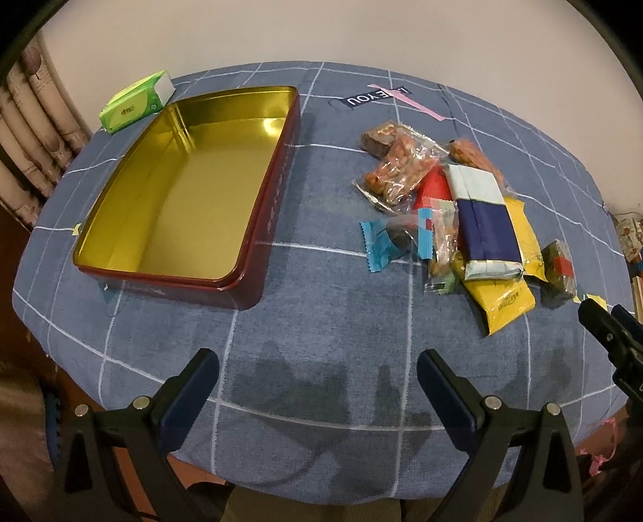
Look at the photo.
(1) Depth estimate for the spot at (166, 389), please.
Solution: 0.068 meters.
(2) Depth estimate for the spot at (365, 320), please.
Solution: 0.169 meters.
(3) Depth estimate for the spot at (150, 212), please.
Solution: 0.205 meters.
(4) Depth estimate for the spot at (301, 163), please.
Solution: 0.226 meters.
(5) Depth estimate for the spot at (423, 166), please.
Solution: 0.197 meters.
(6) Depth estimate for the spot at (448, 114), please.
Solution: 0.279 meters.
